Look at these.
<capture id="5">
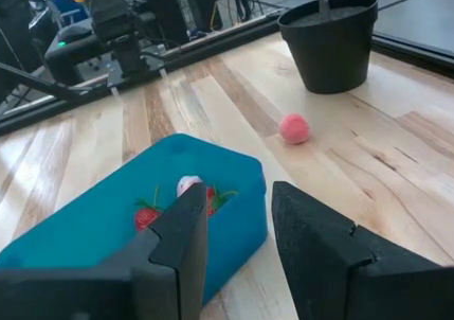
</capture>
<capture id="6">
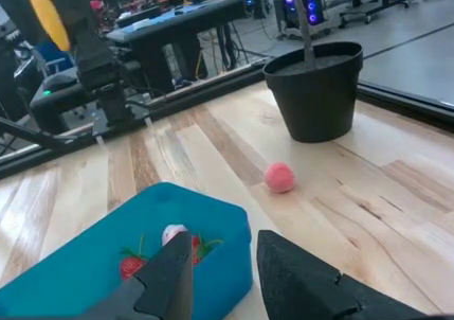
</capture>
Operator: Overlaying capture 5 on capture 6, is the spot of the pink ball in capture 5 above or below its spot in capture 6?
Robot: above
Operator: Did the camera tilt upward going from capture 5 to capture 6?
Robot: yes
